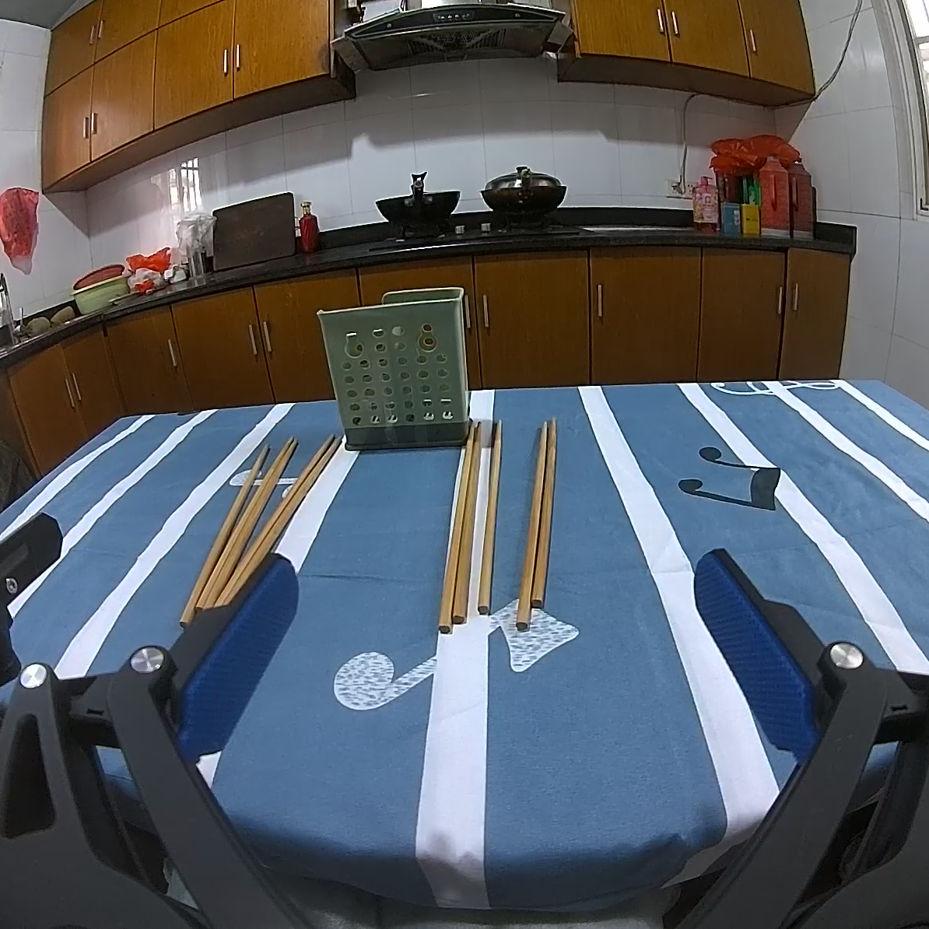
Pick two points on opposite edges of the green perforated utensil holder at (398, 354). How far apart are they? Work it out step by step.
True size ≈ 12.8 cm
Opposite edges: (330, 372), (464, 365)
Size in the image = √((464 - 330)² + (372 - 365)²) = 134 px
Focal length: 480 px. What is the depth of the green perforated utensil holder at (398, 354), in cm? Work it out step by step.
Depth = focal length · true size / size in the image = 480 · 12.8 / 134 = 45.9 cm
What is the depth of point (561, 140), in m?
1.801
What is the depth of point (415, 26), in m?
1.227
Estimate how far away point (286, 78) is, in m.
1.303
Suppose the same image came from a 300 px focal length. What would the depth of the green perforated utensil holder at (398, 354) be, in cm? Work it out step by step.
Depth = focal length · true size / size in the image = 300 · 12.8 / 134 = 28.7 cm
